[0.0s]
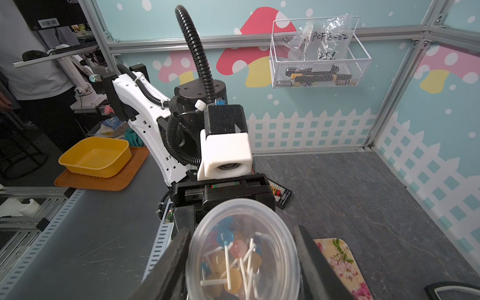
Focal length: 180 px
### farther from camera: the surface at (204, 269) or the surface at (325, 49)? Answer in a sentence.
I'd go with the surface at (325, 49).

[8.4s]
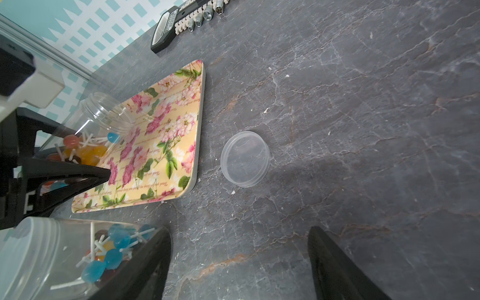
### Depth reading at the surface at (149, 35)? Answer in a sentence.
It's roughly 50.6 cm from the lens.

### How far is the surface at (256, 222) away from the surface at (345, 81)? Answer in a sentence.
I get 15.4 cm.

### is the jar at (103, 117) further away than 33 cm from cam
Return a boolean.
False

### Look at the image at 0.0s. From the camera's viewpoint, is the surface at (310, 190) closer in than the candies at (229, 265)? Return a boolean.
False

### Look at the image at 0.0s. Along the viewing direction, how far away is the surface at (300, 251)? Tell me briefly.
Around 7.4 cm.

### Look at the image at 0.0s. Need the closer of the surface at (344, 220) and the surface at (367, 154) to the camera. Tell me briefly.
Looks like the surface at (344, 220).

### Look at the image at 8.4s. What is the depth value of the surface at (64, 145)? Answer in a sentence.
The depth is 19.6 cm.

